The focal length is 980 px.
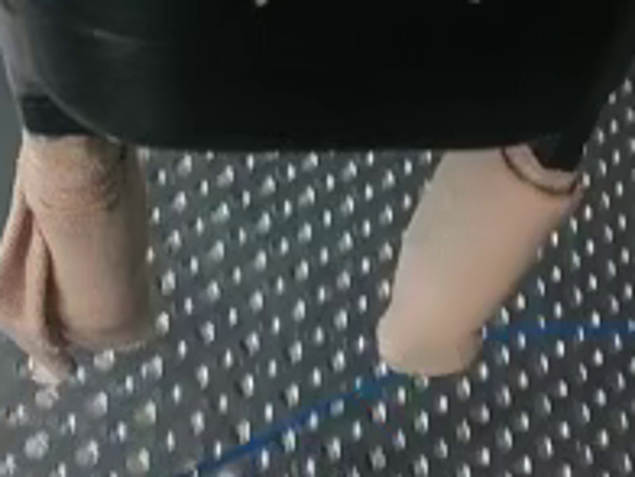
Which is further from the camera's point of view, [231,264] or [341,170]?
[341,170]

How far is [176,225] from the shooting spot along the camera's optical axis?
0.43m

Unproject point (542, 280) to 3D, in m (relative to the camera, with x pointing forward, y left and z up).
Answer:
(0.494, -0.109, -0.021)

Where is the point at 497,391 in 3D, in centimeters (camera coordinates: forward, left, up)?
(45.8, -8.1, -6.9)

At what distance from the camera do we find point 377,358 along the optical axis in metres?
0.44

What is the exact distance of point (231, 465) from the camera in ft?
1.29

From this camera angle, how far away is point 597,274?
1.667 ft

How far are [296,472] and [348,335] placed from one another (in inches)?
2.65

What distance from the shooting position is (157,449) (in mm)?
386

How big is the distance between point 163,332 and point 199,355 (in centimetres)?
1.8

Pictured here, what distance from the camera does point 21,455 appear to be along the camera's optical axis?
36.6cm

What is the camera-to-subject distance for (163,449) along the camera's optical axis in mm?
387

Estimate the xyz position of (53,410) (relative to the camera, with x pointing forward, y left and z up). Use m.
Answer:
(0.377, 0.103, -0.067)

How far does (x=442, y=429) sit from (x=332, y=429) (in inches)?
2.05

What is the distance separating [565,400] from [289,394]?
0.14m

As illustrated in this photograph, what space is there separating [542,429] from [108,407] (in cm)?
19.8

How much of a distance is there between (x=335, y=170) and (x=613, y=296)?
15.3 centimetres

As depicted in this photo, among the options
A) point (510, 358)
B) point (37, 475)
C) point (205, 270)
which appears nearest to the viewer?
point (37, 475)

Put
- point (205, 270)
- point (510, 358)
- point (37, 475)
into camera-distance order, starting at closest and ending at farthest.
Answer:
point (37, 475)
point (205, 270)
point (510, 358)

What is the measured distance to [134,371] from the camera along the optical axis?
39.6cm

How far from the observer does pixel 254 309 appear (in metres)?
0.43

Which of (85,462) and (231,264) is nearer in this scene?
(85,462)

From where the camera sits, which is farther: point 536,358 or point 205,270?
point 536,358
